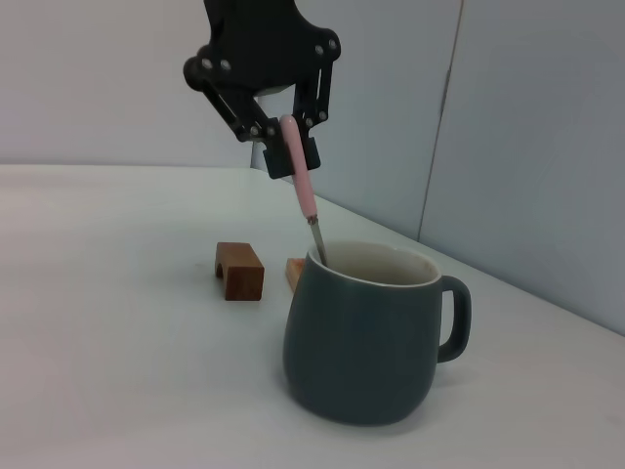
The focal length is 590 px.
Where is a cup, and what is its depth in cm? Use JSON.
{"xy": [361, 356], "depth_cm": 32.0}
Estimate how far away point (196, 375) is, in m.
0.363
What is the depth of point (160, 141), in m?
0.913
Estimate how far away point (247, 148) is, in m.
1.000
